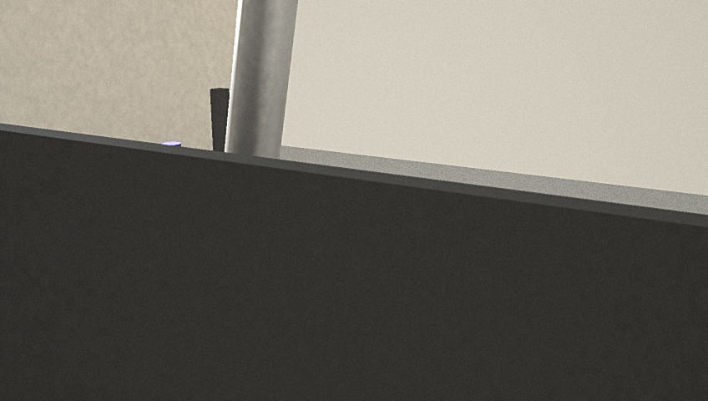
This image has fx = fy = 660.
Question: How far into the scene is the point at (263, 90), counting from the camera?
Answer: The range from the camera to the point at (263, 90) is 62.8 cm.

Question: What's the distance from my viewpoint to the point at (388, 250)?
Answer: Relative to the camera, the point at (388, 250) sits at a depth of 33.9 cm.

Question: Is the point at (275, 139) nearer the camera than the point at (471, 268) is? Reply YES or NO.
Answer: NO

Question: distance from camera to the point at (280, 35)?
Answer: As far as I can tell, the point at (280, 35) is 61.8 cm from the camera.

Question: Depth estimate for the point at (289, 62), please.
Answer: Measured from the camera, the point at (289, 62) is 64.0 cm away.

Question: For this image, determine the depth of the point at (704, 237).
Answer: The point at (704, 237) is at a depth of 26.6 cm.

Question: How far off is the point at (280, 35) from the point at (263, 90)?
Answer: Straight-line distance, the point at (263, 90) to the point at (280, 35): 5.4 cm.

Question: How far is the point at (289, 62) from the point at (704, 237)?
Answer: distance from the point at (289, 62) to the point at (704, 237) is roughly 45.2 cm

